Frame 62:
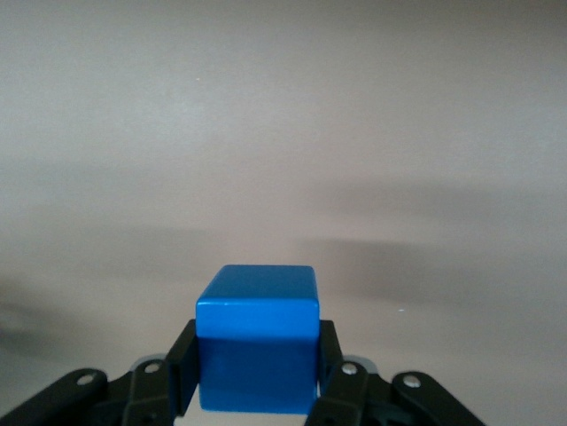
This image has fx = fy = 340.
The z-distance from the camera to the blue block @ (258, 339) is 13.3 cm.
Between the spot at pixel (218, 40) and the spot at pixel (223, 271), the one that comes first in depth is the spot at pixel (223, 271).
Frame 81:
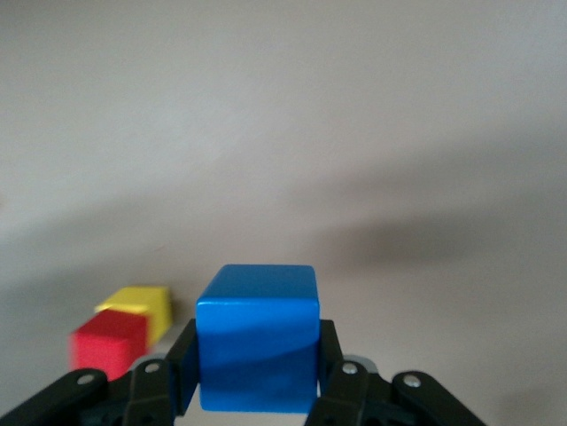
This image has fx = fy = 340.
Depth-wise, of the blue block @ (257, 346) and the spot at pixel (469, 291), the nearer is the blue block @ (257, 346).
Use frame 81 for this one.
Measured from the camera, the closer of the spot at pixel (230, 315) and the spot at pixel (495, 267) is the spot at pixel (230, 315).
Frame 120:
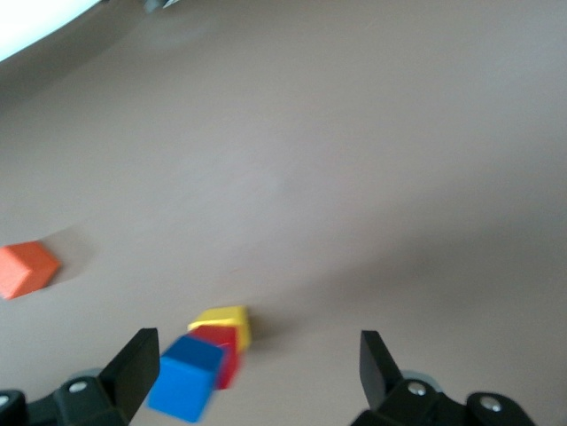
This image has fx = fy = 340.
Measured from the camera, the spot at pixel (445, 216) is 39.2 cm away.
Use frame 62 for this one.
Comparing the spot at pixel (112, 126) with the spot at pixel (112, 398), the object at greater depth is the spot at pixel (112, 126).
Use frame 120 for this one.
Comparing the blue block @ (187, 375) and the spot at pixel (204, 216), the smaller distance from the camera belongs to the blue block @ (187, 375).
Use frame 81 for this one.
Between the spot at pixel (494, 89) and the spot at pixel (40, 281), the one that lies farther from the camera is the spot at pixel (40, 281).
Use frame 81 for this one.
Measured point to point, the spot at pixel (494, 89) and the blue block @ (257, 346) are 31.2 cm apart.
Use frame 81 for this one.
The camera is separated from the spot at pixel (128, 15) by 32.7 cm.
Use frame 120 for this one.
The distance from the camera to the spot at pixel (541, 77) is 36.9 cm.
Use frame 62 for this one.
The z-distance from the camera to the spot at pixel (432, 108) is 29.6 cm.
